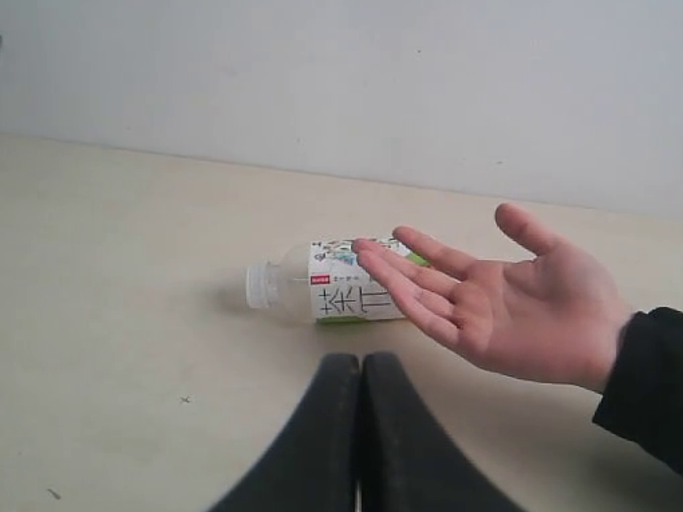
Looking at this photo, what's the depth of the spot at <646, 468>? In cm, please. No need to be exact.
Looks like 45 cm.

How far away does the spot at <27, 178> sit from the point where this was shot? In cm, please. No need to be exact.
I'd estimate 84 cm.

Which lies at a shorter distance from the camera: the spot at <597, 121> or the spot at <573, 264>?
The spot at <573, 264>, by the look of it.

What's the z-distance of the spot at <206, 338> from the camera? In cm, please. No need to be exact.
Roughly 58 cm from the viewpoint.

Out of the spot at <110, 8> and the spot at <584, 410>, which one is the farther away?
The spot at <110, 8>, by depth.

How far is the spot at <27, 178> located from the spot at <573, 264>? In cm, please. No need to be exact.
That's roughly 71 cm.

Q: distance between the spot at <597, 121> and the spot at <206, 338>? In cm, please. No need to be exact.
I'd say 44 cm.

